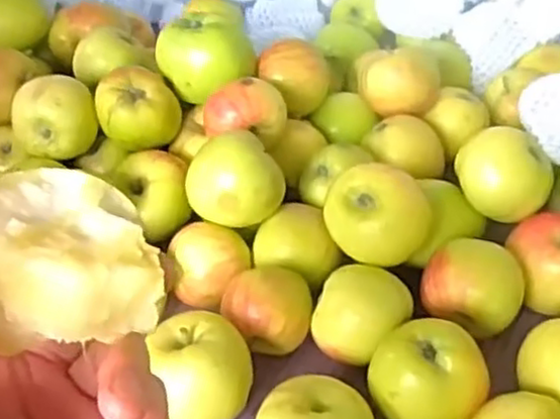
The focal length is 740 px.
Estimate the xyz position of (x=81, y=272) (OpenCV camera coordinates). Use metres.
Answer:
(-0.055, 0.017, 0.204)

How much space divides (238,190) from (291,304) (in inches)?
3.12

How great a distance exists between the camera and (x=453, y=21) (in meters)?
0.656

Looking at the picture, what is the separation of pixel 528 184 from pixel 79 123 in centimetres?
31.6

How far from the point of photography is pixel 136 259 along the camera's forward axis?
0.713 feet

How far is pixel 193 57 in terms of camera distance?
21.50 inches

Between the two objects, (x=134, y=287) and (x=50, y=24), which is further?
(x=50, y=24)

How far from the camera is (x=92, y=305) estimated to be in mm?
209

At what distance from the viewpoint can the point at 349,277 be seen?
0.457m

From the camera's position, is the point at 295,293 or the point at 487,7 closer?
the point at 295,293

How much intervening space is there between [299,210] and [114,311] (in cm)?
29.0

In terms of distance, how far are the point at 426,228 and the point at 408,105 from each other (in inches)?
5.39

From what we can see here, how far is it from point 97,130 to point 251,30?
9.02 inches

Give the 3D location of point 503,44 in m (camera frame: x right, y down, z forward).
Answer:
(0.196, -0.144, 0.645)

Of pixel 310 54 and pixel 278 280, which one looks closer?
pixel 278 280

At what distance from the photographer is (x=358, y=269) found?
45.9 cm

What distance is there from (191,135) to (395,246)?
19.7 centimetres

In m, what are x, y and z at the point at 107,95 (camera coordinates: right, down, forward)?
(-0.125, -0.083, 0.535)

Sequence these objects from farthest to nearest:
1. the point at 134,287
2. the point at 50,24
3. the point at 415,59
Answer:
1. the point at 50,24
2. the point at 415,59
3. the point at 134,287

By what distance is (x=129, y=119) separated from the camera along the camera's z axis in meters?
0.529

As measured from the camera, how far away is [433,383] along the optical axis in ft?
1.308

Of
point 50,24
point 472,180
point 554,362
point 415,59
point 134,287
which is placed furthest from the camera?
point 50,24

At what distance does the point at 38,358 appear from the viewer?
246 mm
